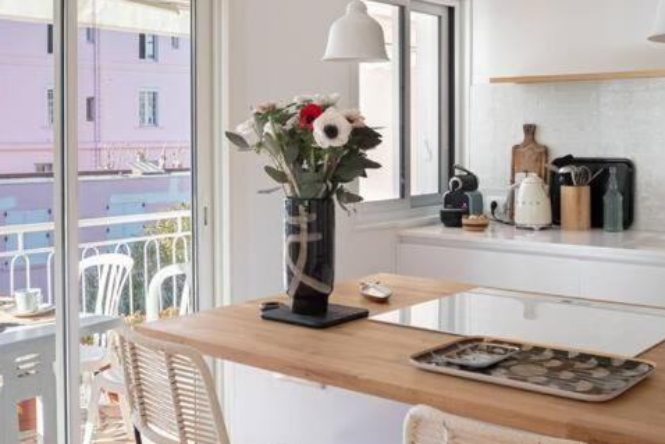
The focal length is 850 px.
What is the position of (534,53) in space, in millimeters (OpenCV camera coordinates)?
(1115, -924, 4545)

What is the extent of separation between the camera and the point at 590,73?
421 centimetres

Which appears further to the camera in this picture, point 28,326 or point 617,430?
point 28,326

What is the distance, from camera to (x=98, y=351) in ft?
10.6

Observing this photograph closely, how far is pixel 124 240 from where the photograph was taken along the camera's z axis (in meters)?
3.28

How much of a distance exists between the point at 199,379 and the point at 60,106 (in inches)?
60.5

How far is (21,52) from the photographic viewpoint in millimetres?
2914

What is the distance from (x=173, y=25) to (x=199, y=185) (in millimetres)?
645

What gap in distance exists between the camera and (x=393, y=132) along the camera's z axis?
455 cm

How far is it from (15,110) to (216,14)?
3.00 feet

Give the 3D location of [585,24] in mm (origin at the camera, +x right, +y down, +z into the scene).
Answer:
(1336, -1042, 4338)

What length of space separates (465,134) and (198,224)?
2.00 meters

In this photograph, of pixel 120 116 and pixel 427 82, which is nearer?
pixel 120 116

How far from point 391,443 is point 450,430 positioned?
739 millimetres

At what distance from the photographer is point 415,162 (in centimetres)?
470

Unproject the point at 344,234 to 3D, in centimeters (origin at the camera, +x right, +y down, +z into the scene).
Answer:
(6, 5, 407)

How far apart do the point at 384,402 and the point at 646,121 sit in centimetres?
268

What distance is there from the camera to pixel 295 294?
2.24 m

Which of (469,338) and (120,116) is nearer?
(469,338)

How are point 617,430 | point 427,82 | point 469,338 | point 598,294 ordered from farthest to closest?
1. point 427,82
2. point 598,294
3. point 469,338
4. point 617,430

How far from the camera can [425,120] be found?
4.77 m

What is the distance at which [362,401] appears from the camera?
217cm

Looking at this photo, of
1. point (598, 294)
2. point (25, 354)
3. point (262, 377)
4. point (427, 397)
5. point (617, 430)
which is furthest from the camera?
point (598, 294)
